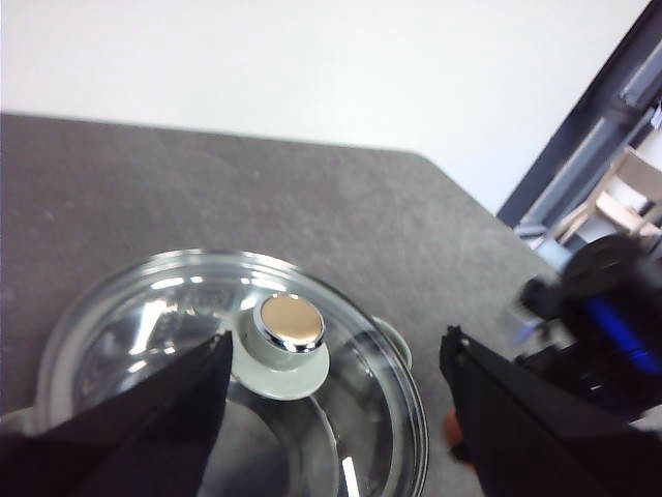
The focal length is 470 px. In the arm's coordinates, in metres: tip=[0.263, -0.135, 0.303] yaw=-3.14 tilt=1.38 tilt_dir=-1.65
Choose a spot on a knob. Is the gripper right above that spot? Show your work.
Knob: pixel (290, 323)
Going straight down, the gripper lands: below the picture
Gap right in the picture ~ 0.007 m
Gap up in the picture ~ 0.112 m
Picture right, in the arm's axes = (cos(yaw), sin(yaw)) = (cos(-3.14), sin(-3.14)) = (-1.000, -0.002)
Picture up, in the arm's axes = (-sin(yaw), cos(yaw)) = (0.002, -1.000)
Move = gap right * picture right + gap up * picture up = 0.007 * (-1.000, -0.002) + 0.112 * (0.002, -1.000) = (-0.007, -0.112) m
New position = tip + move = (0.263, -0.135) + (-0.007, -0.112) = (0.256, -0.247) m
Length of the move = sqrt((-0.007)**2 + (-0.112)**2) = 0.112 m
Lined up (within 0.02 m)? 0.112 >= 0.02, so no
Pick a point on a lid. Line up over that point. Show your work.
Lid: pixel (184, 321)
Going straight down, the gripper lands: below the picture
Gap right in the picture ~ -0.055 m
Gap up in the picture ~ 0.177 m
Picture right, in the arm's axes = (cos(yaw), sin(yaw)) = (cos(-3.14), sin(-3.14)) = (-1.000, -0.002)
Picture up, in the arm's axes = (-sin(yaw), cos(yaw)) = (0.002, -1.000)
Move = gap right * picture right + gap up * picture up = -0.055 * (-1.000, -0.002) + 0.177 * (0.002, -1.000) = (0.055, -0.177) m
New position = tip + move = (0.263, -0.135) + (0.055, -0.177) = (0.318, -0.312) m
Length of the move = sqrt(0.055**2 + (-0.177)**2) = 0.185 m
Lined up already (within 0.02 m)? 0.185 >= 0.02, so no
